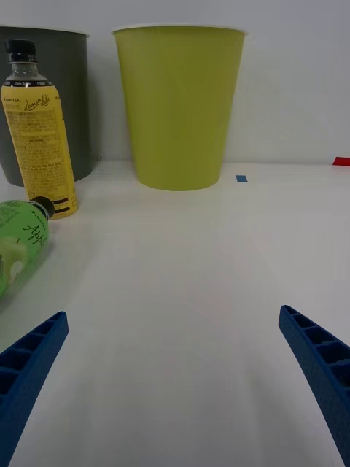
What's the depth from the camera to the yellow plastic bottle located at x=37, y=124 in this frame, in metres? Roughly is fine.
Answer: roughly 0.33 m
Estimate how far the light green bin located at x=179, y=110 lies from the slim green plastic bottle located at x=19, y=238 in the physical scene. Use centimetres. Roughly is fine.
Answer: roughly 28 cm
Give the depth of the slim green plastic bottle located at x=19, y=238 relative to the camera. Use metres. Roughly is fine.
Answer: roughly 0.26 m
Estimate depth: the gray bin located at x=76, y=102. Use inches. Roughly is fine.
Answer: roughly 18 in
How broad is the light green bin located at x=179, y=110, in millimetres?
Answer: roughly 170 mm
